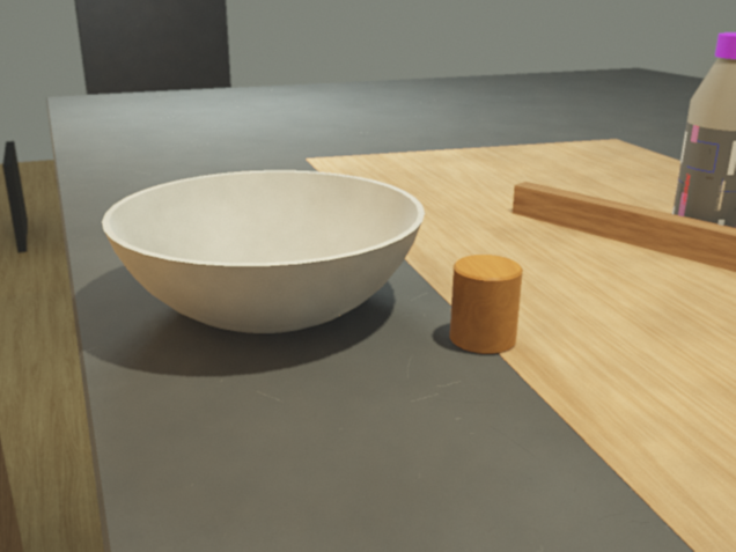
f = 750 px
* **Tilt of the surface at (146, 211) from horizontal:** 71°
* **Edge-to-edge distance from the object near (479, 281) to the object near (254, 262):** 2.3 centimeters
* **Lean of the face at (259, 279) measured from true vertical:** 17°
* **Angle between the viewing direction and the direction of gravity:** 68°
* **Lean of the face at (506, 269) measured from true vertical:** 90°
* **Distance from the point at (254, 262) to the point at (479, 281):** 15.8 centimeters
